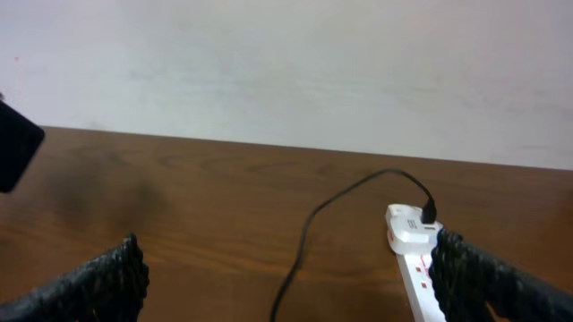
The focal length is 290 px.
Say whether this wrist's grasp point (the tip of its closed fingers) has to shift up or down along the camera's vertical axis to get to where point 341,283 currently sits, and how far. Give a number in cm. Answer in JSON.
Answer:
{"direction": "down", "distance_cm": 12.0}

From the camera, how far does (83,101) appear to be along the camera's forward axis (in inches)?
26.39

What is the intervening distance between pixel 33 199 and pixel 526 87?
0.91 metres

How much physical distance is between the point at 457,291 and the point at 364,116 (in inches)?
22.06

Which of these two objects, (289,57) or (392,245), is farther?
(289,57)

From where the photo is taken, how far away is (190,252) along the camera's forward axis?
0.40 metres

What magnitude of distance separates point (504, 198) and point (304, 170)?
360mm

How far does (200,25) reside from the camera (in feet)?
1.82

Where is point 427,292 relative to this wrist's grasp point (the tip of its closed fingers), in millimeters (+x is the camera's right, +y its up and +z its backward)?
(160, -113, -225)

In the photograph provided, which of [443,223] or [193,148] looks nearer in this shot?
[443,223]

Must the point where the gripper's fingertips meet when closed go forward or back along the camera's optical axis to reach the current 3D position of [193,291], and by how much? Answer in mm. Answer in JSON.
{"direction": "forward", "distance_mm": 256}

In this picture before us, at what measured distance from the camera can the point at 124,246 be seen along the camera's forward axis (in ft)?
0.29

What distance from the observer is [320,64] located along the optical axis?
566 mm

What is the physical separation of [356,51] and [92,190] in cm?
54.6

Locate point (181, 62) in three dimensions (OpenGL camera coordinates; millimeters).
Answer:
(-211, 201, -595)

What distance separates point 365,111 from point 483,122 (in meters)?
0.24

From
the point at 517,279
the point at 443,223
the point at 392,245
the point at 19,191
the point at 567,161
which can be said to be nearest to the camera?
the point at 517,279

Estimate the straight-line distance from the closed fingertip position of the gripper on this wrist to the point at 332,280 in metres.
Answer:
0.30

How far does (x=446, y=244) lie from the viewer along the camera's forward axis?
86 mm

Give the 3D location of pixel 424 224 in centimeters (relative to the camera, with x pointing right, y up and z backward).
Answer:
(18.1, -8.3, -37.2)

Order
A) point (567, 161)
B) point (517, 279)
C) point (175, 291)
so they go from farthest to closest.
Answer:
point (567, 161) > point (175, 291) > point (517, 279)

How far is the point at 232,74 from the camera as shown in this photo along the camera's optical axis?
0.60m

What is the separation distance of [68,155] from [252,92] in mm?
417

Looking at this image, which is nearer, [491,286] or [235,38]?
[491,286]

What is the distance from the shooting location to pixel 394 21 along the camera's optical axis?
20.21 inches

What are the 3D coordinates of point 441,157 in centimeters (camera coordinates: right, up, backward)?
(34.8, 0.4, -63.7)

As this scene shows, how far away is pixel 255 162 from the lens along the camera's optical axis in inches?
23.77
